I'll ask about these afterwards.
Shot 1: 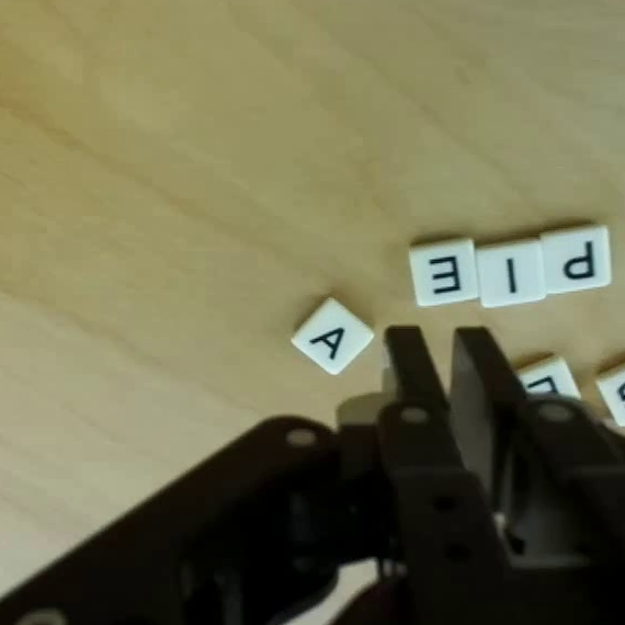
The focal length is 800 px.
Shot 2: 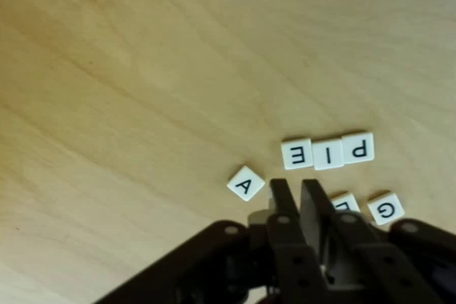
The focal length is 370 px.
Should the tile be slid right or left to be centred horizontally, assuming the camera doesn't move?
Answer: Left
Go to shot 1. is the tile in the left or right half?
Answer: Right
